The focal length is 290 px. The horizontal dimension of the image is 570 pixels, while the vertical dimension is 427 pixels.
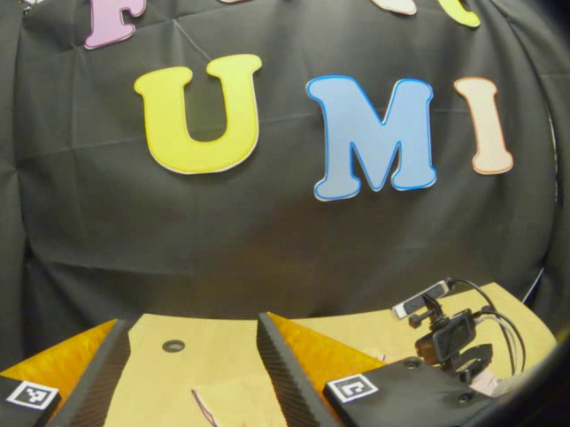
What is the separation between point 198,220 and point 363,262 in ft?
1.605

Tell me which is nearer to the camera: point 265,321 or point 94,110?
point 265,321

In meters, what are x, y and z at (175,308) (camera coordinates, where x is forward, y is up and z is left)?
(0.770, -0.334, 0.308)

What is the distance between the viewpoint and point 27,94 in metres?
0.671

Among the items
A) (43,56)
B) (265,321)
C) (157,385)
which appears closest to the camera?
(265,321)

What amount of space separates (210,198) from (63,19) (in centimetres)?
117.1

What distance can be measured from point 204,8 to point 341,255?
102.5cm

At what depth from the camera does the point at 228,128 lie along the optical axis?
0.724 metres

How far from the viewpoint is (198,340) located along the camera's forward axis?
0.673 metres

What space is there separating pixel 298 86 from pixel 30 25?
53.29 inches

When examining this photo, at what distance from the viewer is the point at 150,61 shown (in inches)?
28.39

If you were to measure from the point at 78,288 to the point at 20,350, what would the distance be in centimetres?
39.1

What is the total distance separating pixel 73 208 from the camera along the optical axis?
705 millimetres

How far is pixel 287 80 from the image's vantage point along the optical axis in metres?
0.728

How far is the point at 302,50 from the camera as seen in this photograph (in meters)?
0.726

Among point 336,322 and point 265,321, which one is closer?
point 265,321

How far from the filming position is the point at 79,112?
2.300 ft

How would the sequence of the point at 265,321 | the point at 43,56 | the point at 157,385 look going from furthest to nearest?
the point at 43,56 → the point at 157,385 → the point at 265,321

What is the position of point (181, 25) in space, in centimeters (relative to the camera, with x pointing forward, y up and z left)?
(72.4, 73.8, 29.5)

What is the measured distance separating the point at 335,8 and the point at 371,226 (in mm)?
796

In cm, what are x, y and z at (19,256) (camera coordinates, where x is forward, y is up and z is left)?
(64.4, -20.5, 88.4)

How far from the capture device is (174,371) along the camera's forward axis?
533mm

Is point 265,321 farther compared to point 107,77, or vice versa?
point 107,77
